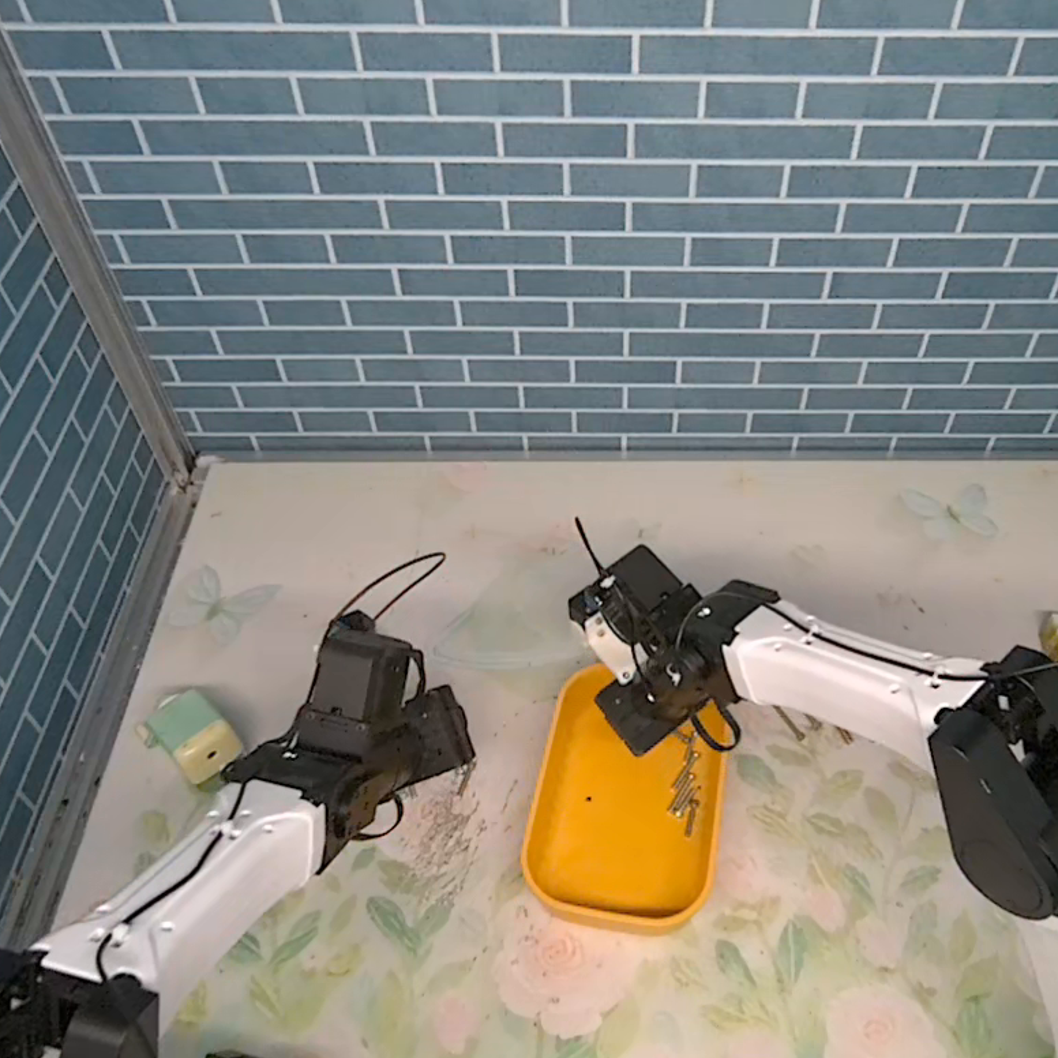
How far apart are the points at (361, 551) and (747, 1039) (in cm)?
64.4
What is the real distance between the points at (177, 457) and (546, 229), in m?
0.561
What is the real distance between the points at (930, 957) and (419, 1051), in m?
0.435
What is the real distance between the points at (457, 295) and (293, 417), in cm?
28.4
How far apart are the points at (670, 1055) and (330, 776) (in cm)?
39.1
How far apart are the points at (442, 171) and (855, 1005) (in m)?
0.849
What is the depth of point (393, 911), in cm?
88.0
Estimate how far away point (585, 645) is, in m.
0.894
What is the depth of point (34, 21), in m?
0.870
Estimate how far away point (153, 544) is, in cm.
120.4
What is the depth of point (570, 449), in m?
1.273
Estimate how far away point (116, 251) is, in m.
1.048
